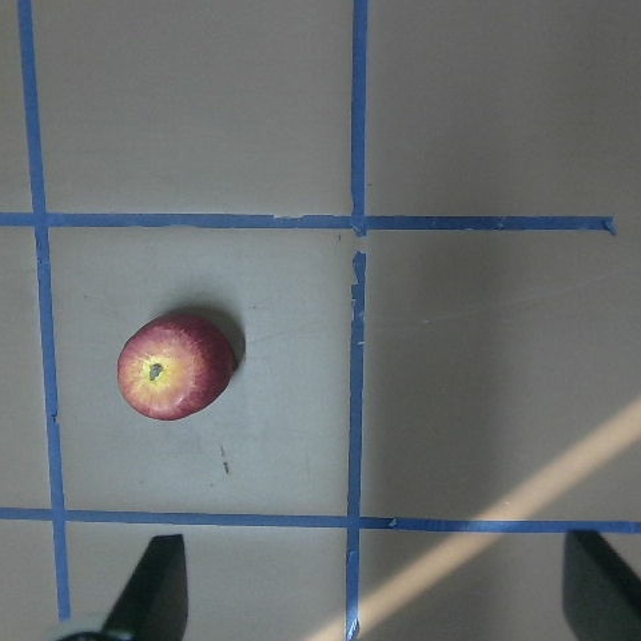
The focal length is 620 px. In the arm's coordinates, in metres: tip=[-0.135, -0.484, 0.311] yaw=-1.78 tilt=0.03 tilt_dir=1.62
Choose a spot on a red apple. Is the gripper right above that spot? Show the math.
Red apple: at (174, 367)
Where the gripper would land: (353, 347)
Gap right in the picture ≈ -0.122 m
Gap up in the picture ≈ -0.002 m
Picture right, in the arm's axes = (cos(yaw), sin(yaw)) = (cos(-1.78), sin(-1.78)) = (-0.208, -0.978)
Picture up, in the arm's axes = (-sin(yaw), cos(yaw)) = (0.978, -0.208)
Move = gap right * picture right + gap up * picture up = -0.122 * (-0.208, -0.978) + (-0.002) * (0.978, -0.208) = (0.023, 0.120) m
Target = tip + move = (-0.135, -0.484) + (0.023, 0.120) = (-0.112, -0.364) m
Length of the move = sqrt(0.023^2 + 0.120^2) = 0.122 m
Lined up (within 0.02 m)? 0.122 >= 0.02, so no
